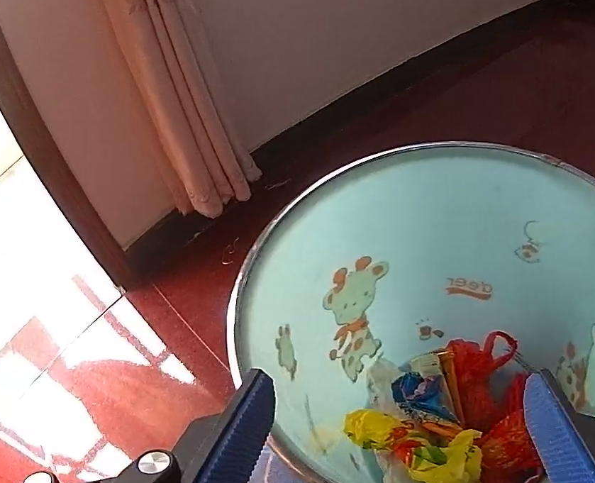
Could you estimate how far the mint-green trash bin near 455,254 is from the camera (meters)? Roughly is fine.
0.31 meters
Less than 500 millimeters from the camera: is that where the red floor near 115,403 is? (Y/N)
N
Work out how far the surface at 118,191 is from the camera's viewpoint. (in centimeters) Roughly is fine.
99 centimeters
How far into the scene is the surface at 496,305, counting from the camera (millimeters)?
322 millimeters
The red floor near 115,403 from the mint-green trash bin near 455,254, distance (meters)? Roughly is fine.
0.89 meters
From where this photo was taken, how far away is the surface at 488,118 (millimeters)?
1315 millimeters
